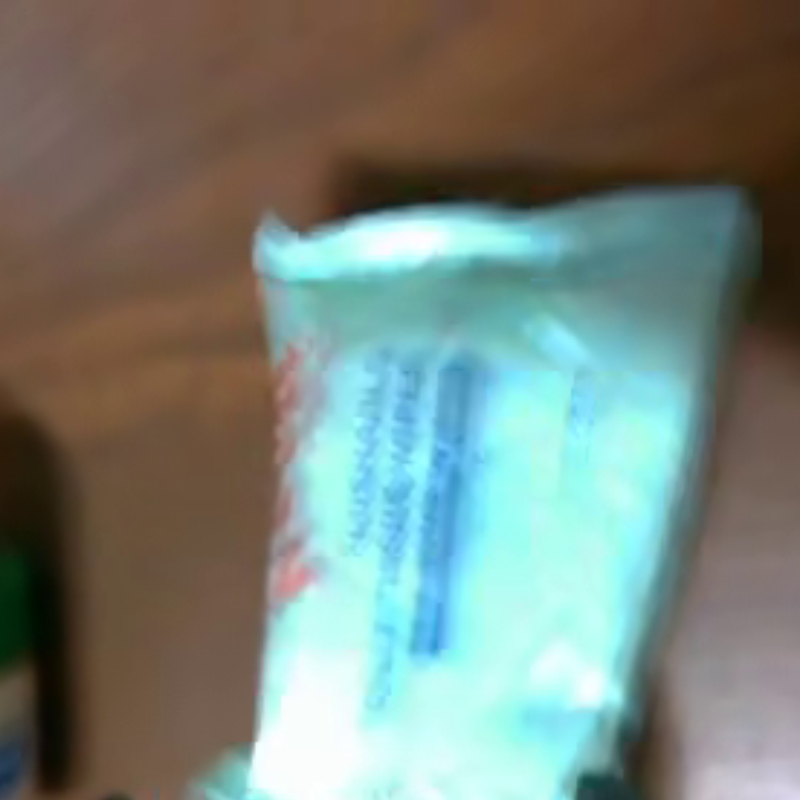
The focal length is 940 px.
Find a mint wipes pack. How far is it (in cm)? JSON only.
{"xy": [497, 334], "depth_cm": 15.5}
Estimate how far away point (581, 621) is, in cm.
15.9
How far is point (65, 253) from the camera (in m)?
0.24
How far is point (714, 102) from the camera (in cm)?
14.2
